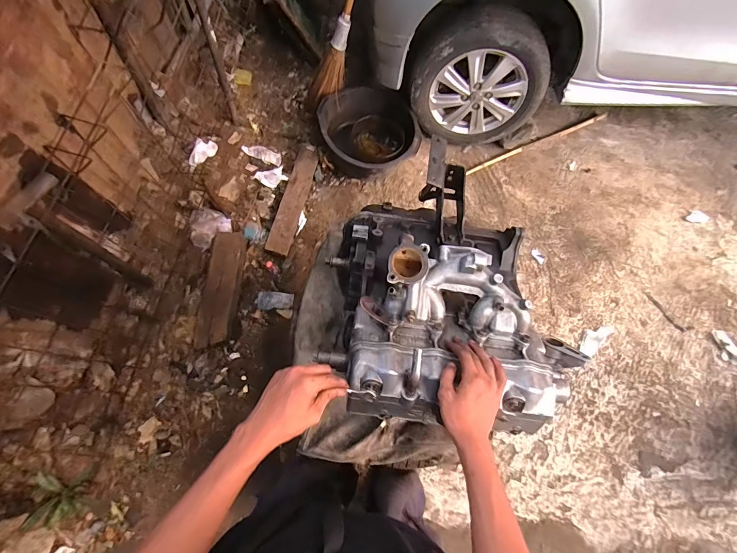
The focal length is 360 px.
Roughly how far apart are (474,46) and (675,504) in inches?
67.97

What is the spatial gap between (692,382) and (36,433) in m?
2.149

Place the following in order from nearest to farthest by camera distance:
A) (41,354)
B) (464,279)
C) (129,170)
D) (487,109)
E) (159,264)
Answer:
1. (464,279)
2. (41,354)
3. (129,170)
4. (159,264)
5. (487,109)

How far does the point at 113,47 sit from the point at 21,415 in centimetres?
98.3

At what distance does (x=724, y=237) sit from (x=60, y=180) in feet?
7.704

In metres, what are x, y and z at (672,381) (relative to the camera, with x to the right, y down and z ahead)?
(1.121, 0.388, 1.325)

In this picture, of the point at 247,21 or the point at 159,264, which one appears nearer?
the point at 159,264

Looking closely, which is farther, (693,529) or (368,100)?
(368,100)

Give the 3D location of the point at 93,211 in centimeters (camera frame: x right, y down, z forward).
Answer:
(-74.9, -17.6, 97.7)

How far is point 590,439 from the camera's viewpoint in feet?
4.158

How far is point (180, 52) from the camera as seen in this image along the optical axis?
1315 millimetres

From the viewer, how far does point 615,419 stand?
4.238 feet

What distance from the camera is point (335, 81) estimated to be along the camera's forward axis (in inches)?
60.53

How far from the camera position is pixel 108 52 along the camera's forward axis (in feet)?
2.963

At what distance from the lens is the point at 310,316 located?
84.2 centimetres

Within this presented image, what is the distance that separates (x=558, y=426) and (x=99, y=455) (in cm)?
152.0

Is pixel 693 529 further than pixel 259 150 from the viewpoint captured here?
No

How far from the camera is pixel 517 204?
1635 millimetres

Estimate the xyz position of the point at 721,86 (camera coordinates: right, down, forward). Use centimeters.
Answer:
(133.7, -71.9, 136.0)

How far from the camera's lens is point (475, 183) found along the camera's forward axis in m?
1.663

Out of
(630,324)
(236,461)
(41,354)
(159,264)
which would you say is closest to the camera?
(236,461)

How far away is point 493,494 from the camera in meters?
0.408

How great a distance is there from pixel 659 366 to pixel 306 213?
1.510 metres
